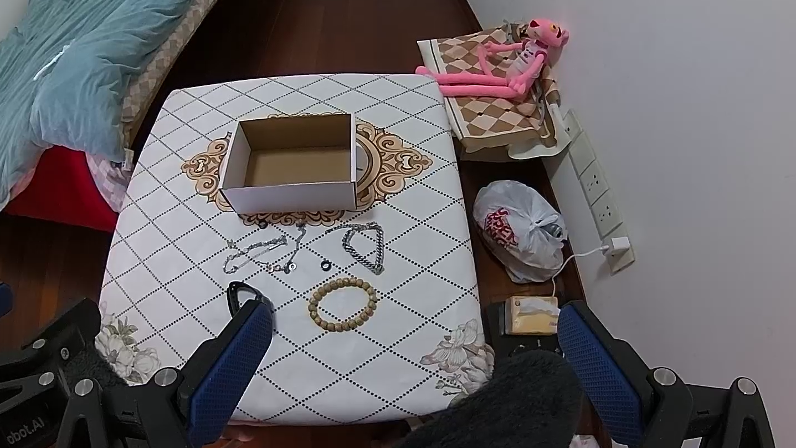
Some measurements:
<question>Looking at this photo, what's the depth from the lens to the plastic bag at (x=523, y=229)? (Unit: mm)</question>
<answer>Looks like 795 millimeters.</answer>
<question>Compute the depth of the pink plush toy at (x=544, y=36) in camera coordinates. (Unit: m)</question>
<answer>I'd estimate 0.815 meters.</answer>
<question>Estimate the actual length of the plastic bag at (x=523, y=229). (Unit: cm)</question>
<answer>It measures roughly 31.3 centimeters.</answer>
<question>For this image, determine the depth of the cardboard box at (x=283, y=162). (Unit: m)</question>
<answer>0.502 meters from the camera.</answer>
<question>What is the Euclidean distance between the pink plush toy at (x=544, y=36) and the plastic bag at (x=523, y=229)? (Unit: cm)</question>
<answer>About 53.4 centimeters apart.</answer>
